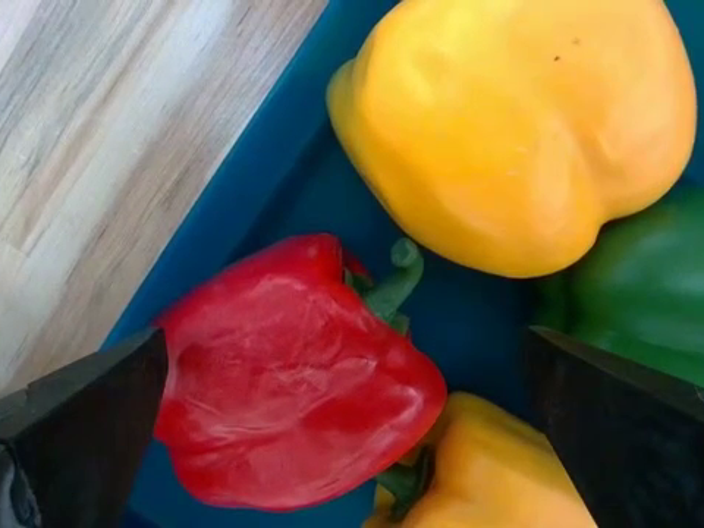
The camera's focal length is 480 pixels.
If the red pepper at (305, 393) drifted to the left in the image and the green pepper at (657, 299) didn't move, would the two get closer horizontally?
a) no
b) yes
a)
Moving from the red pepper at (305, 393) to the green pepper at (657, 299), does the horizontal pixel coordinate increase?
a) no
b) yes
b)
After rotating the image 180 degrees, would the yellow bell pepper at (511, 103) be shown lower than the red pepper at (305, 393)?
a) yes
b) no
a)
